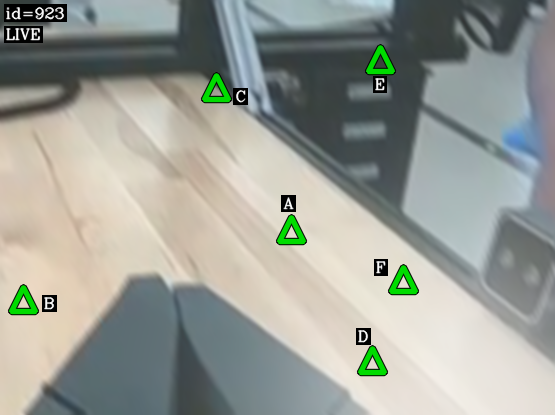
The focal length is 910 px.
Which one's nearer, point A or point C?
point A
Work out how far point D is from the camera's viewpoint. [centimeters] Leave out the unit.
46.5
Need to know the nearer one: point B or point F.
point B
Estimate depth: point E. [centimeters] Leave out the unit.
91.4
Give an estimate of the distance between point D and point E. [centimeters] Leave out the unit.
50.2
